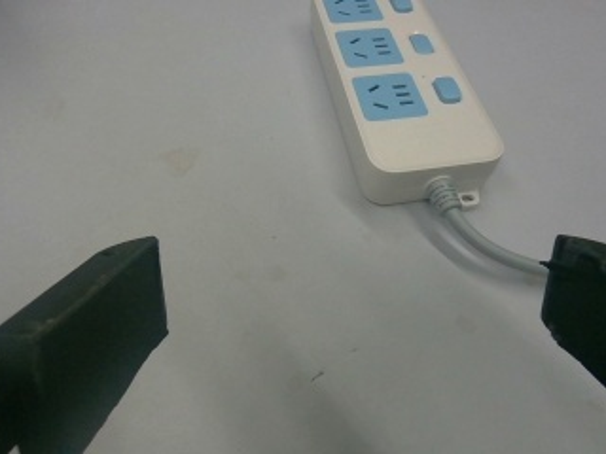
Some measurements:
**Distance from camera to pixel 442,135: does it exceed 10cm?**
yes

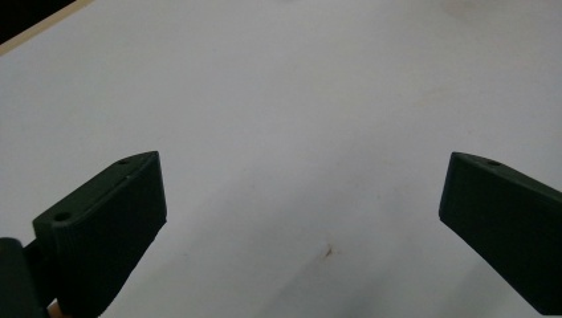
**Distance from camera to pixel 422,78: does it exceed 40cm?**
no

